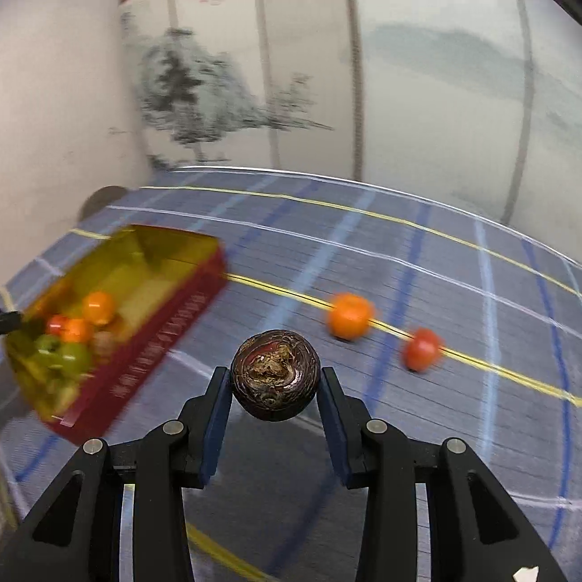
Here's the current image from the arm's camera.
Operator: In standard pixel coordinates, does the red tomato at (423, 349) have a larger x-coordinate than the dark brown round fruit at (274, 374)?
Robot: yes
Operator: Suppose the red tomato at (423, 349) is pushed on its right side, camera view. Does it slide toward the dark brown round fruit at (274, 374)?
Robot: yes
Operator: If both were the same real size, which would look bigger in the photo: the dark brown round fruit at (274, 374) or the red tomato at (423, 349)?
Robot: the dark brown round fruit
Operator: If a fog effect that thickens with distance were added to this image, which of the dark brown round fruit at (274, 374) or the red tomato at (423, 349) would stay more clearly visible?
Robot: the dark brown round fruit
